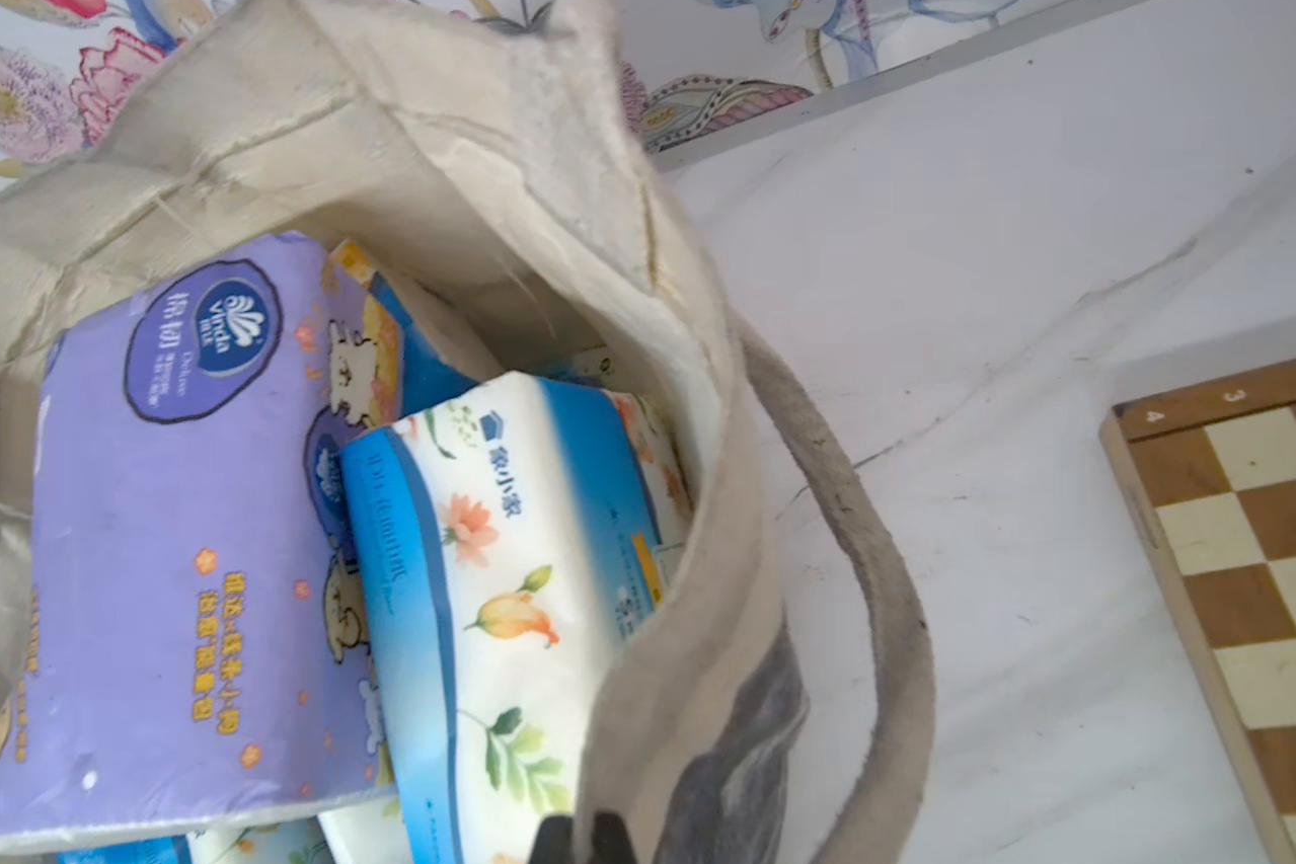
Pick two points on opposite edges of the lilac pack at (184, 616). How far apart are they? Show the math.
Real size ≈ 13.1 cm
Edge pixels: (176, 832), (199, 266)
Size in the image = √((199 - 176)² + (832 - 266)²) = 566 px
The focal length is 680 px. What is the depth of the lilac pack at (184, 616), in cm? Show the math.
Depth = focal length · real size / size in the image = 680 · 13.1 / 566 = 15.7 cm
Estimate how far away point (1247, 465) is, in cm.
25.9
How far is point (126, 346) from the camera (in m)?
0.19
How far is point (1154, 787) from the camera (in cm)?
26.9
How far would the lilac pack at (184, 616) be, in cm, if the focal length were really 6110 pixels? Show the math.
Depth = focal length · real size / size in the image = 6110 · 13.1 / 566 = 141.4 cm
